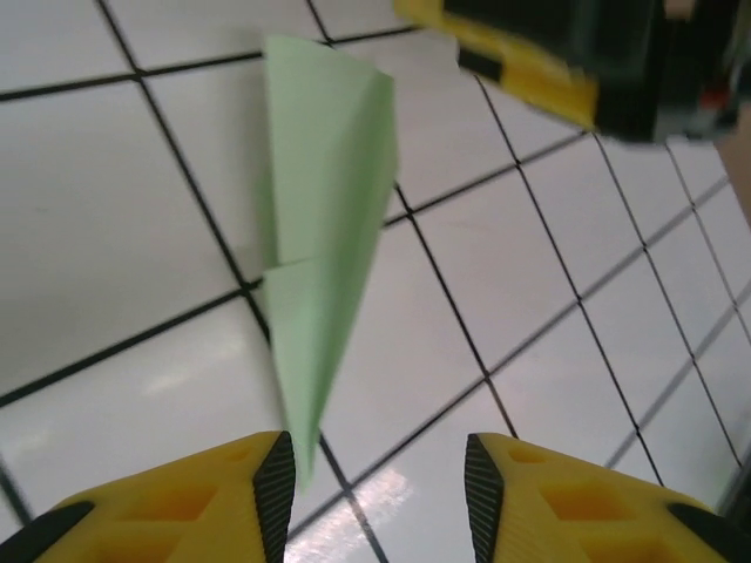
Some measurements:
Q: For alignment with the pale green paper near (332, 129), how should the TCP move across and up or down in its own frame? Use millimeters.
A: left 22 mm / up 39 mm
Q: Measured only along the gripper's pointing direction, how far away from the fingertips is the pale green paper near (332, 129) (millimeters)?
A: approximately 167 mm
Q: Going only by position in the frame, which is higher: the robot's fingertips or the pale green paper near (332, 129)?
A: the pale green paper near (332, 129)
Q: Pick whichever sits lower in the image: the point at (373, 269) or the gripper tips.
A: the gripper tips
